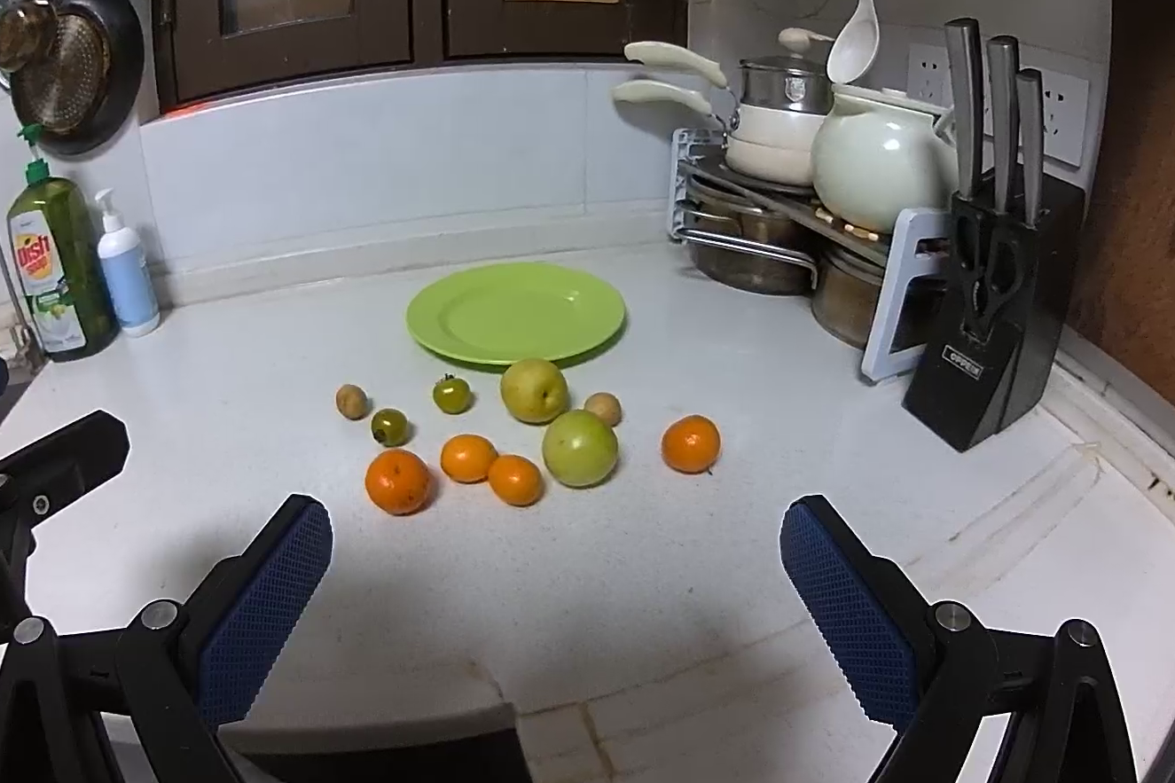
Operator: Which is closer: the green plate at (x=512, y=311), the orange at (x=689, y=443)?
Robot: The nearer one is the orange.
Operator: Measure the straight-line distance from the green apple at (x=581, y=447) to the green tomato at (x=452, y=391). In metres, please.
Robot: My estimate is 0.131 m.
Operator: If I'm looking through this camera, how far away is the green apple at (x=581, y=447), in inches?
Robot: It's 13.4 in away.
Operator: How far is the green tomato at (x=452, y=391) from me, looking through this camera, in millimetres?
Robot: It's 424 mm away.
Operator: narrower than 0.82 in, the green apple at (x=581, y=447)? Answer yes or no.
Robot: no
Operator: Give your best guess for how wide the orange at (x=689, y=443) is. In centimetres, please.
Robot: Maybe 4.0 cm.
